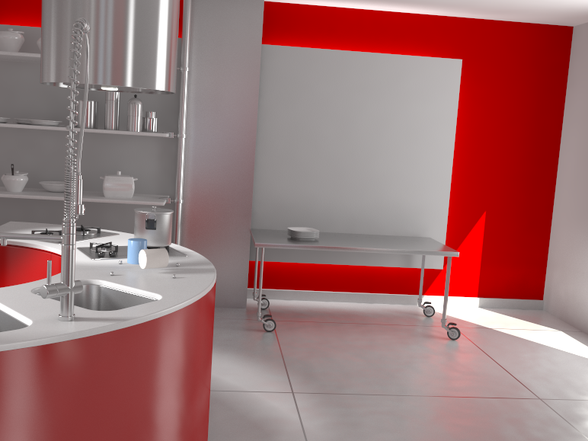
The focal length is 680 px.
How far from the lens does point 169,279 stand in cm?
269

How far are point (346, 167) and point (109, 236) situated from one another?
262 centimetres

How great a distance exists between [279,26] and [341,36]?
0.54 m

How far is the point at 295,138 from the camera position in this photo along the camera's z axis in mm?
5638

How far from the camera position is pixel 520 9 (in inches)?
216

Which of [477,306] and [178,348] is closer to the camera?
[178,348]

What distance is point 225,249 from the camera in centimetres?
563

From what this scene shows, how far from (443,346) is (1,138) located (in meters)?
3.82

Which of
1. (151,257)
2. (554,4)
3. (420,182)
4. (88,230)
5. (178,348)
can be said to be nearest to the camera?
(178,348)

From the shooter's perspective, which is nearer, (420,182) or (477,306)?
(420,182)

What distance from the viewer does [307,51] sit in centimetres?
555

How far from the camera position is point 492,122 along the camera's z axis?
20.1ft

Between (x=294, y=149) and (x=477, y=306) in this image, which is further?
(x=477, y=306)

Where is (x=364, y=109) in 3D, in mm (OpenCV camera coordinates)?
(590, -932, 5667)

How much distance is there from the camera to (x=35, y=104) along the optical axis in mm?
5367

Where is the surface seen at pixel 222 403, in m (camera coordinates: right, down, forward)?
(-0.39, 1.00, 3.70)

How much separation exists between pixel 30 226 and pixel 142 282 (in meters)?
1.47

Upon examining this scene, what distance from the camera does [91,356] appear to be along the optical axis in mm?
1991

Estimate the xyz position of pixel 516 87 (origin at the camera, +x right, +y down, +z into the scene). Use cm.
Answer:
(199, -120, 609)

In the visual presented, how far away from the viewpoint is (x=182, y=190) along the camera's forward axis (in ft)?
17.3

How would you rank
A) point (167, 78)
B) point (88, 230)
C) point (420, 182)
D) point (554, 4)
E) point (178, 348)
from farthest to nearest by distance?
point (420, 182)
point (554, 4)
point (88, 230)
point (167, 78)
point (178, 348)

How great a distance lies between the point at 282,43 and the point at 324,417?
11.1 feet

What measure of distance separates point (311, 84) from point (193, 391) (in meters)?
3.58
